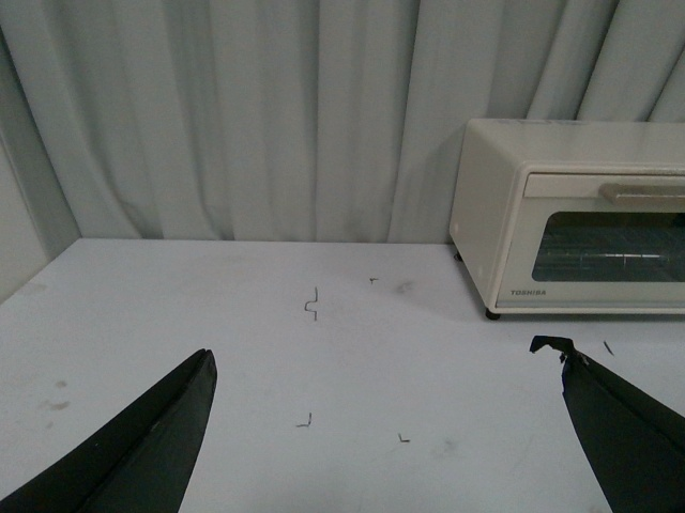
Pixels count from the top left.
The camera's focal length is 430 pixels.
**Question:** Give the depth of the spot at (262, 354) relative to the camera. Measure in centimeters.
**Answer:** I'd say 46.4 cm.

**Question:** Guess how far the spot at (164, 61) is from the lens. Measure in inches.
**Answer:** 20.4 in, roughly.

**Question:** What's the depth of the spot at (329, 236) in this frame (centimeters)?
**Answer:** Roughly 66.4 cm.

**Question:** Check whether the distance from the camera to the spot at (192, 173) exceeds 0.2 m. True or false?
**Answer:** true

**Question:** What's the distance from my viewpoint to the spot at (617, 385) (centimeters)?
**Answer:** I'd say 8.5 cm.

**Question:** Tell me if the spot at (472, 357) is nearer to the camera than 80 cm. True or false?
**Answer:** true

